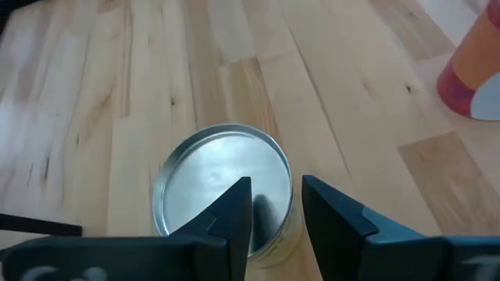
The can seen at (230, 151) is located 39 millimetres from the end effector's fingertips.
